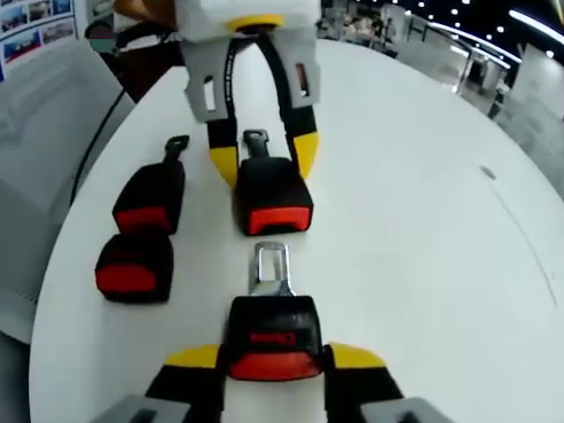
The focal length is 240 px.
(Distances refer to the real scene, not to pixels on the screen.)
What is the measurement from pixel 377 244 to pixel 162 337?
0.570ft

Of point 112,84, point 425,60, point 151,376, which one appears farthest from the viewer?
point 425,60

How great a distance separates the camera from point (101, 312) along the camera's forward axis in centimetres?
12.5

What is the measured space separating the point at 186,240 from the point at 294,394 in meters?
0.13

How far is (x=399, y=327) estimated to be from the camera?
0.457 feet

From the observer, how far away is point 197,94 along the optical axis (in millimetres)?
151

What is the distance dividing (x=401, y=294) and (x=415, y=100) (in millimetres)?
579

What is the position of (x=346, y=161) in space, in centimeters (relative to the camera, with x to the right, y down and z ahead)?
(7.3, -5.8, 26.4)

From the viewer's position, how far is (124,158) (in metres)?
0.25

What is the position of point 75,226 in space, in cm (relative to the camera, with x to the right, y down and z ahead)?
(-20.2, 0.8, 17.4)

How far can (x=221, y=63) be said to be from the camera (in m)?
0.14

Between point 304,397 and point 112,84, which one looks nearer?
point 304,397

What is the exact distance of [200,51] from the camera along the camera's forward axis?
0.13 metres

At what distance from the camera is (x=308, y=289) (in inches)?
6.13

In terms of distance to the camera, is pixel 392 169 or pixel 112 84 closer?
pixel 392 169

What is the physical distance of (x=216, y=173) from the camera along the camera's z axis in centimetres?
23.1

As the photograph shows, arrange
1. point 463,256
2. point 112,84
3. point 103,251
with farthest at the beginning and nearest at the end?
point 112,84 > point 463,256 > point 103,251

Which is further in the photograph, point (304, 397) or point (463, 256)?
point (463, 256)

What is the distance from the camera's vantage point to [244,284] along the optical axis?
0.15 m

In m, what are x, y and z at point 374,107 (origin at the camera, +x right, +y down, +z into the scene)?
(0.177, -0.203, 0.411)

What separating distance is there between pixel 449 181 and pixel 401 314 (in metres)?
0.22

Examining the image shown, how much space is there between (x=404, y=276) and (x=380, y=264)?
23 mm

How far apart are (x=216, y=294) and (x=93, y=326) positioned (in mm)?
97
